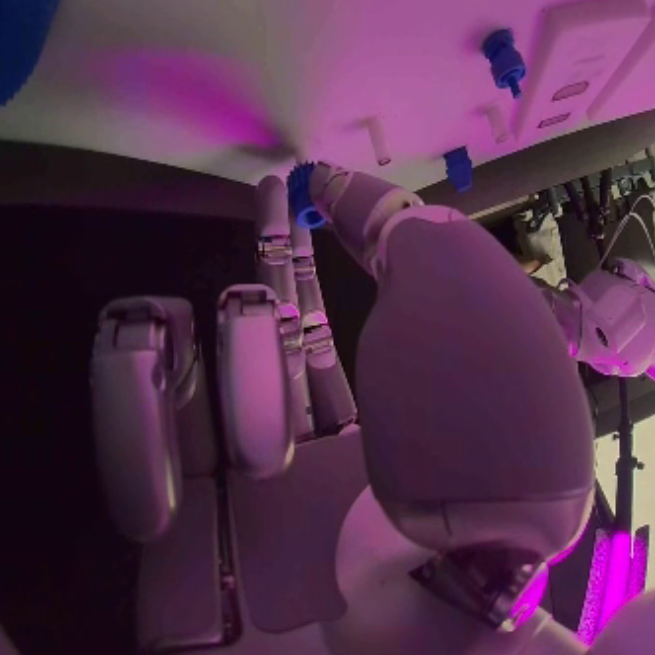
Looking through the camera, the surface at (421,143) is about 14.7 cm away.
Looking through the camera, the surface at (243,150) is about 11.1 cm away.
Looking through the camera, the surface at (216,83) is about 6.9 cm away.
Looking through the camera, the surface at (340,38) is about 6.3 cm away.
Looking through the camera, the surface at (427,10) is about 5.4 cm away.
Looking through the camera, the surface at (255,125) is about 9.6 cm away.
